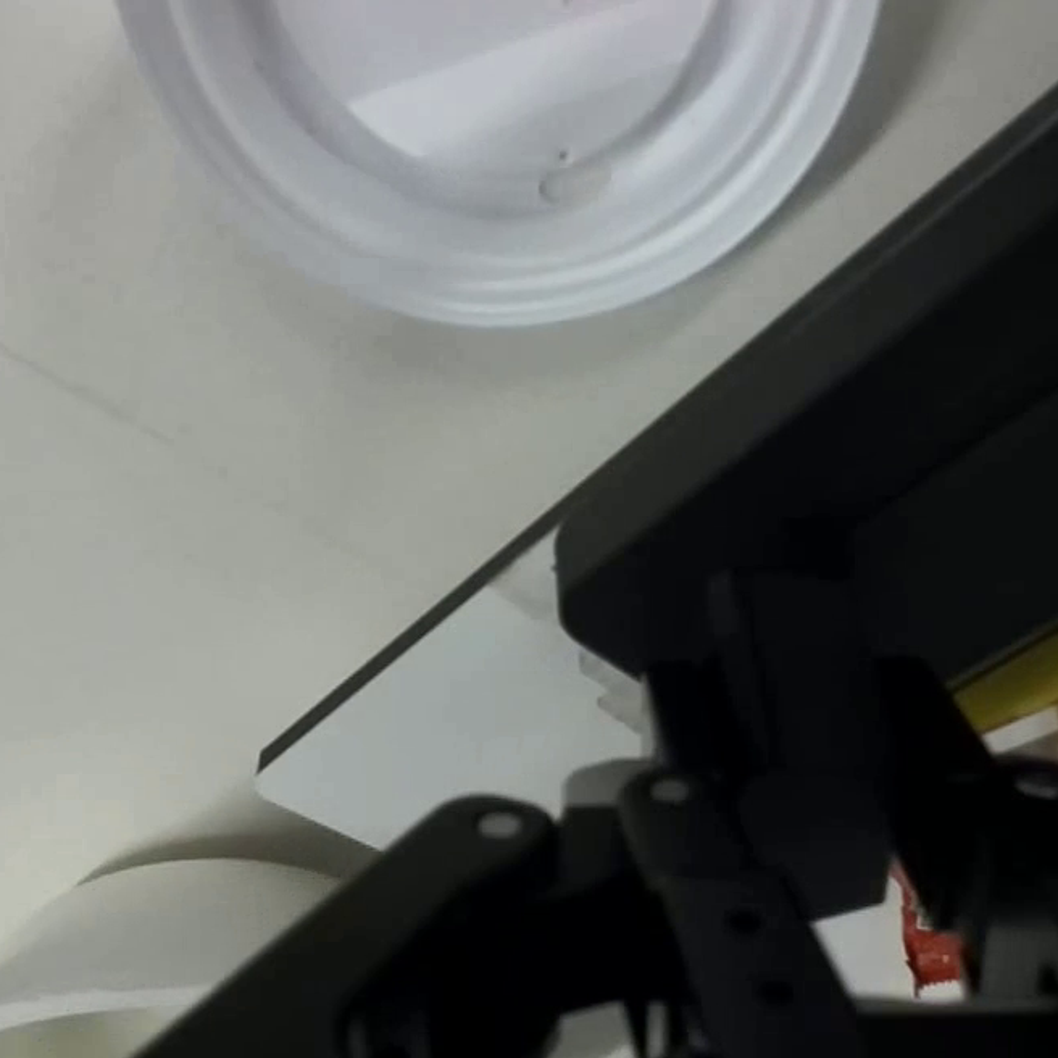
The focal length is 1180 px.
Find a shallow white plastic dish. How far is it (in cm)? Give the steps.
Pixel: (497, 158)
Opposite edges: (199, 162), (810, 162)
Size in pixels = 810 - 199 = 611 px
Actual size ≈ 8.3 cm
Distance from the camera = focal length × actual size / size in pixels = 1180 × 8.3 / 611 = 16.0 cm
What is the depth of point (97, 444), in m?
0.20
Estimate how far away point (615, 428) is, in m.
0.21
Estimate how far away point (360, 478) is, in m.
0.21
